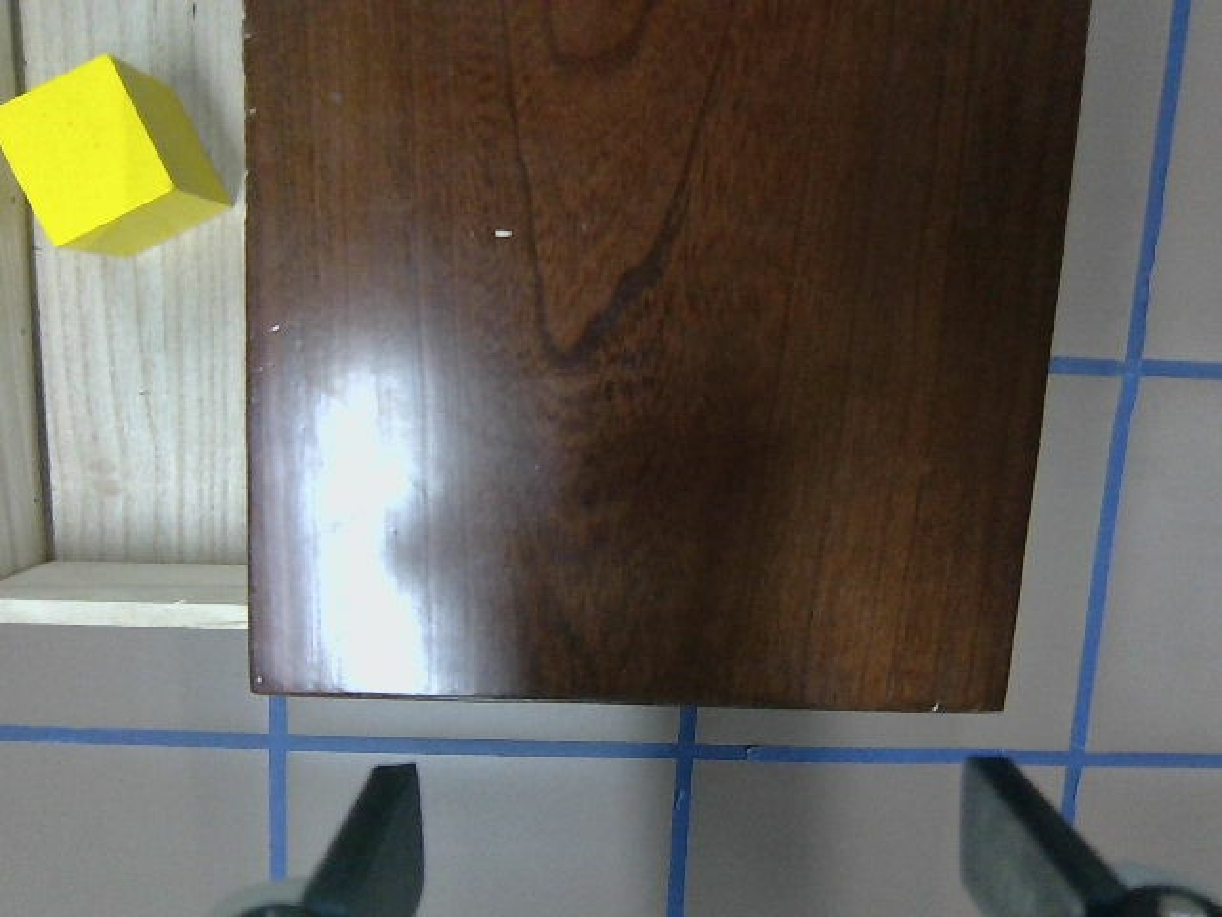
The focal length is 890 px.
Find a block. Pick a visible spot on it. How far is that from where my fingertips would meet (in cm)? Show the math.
Where the fingertips would meet: at (684, 779), depth ≈ 16.0 cm
Block: at (104, 151), depth ≈ 30.5 cm
Forward = object depth − fingertip depth = 30.5 − 16.0 = 14.5 cm
Right of the fingertips ≈ -18.9 cm
Down from the fingertips ≈ -16.5 cm
Distance = √(forward² + right² + down²) = √(14.5² + (-18.9)² + (-16.5)²) = 29.0 cm
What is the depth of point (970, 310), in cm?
28.7
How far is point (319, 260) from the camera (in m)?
0.275
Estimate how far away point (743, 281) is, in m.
0.282
